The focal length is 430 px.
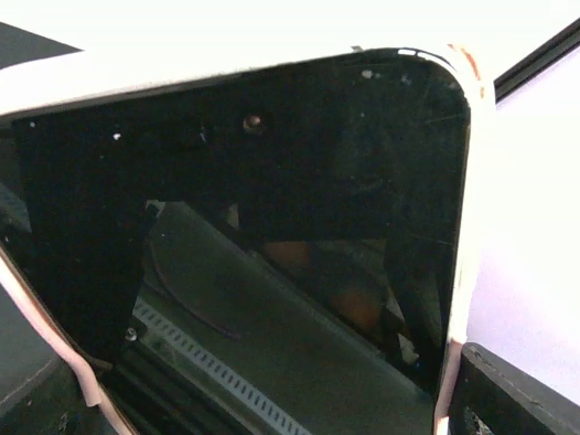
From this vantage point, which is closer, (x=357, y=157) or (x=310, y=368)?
(x=357, y=157)

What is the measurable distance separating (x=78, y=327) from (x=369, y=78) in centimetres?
6.9

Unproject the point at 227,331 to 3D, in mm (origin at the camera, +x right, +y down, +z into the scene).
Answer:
(-13, 23, 87)

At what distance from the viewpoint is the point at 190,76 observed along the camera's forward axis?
64 millimetres

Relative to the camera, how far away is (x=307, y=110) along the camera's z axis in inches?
2.62

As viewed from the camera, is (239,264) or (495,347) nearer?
(239,264)

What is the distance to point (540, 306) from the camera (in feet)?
2.395

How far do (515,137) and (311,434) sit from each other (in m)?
0.820

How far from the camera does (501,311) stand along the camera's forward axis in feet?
2.538

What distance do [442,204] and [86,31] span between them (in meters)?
0.545

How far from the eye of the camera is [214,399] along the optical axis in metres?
0.093

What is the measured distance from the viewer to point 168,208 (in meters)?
0.074

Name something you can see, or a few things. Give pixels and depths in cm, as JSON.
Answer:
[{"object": "glossy black screen", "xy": [279, 278], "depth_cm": 8.2}]

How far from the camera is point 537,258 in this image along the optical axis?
0.742 metres

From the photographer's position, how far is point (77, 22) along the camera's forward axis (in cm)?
48.3

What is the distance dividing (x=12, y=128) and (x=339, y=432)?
0.090m

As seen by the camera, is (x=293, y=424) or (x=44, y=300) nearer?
(x=44, y=300)

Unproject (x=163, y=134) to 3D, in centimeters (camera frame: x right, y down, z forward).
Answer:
(-2.0, -1.3, 6.8)
